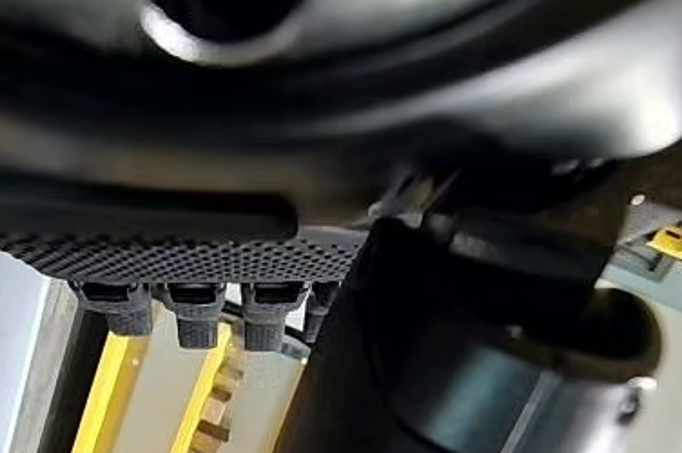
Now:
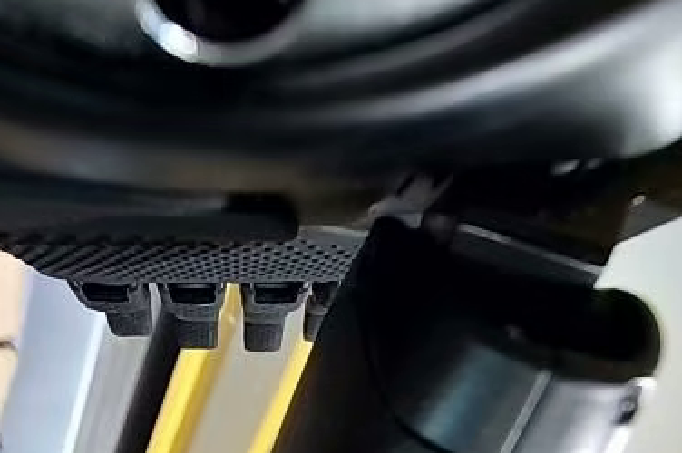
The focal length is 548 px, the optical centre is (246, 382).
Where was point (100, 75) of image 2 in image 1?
on the gripper
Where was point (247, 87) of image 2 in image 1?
on the gripper
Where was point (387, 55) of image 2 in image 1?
on the gripper
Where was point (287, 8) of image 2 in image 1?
on the gripper
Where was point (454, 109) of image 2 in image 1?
on the gripper
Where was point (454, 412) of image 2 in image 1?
on the gripper
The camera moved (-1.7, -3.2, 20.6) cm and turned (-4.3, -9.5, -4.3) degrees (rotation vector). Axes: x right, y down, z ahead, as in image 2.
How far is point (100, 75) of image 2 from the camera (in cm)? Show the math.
Same point in image 1: it moves with the camera, so can't triangulate
Depth ≈ 4.7 cm
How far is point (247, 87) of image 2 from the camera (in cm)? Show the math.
Same point in image 1: it moves with the camera, so can't triangulate
Depth ≈ 4.7 cm
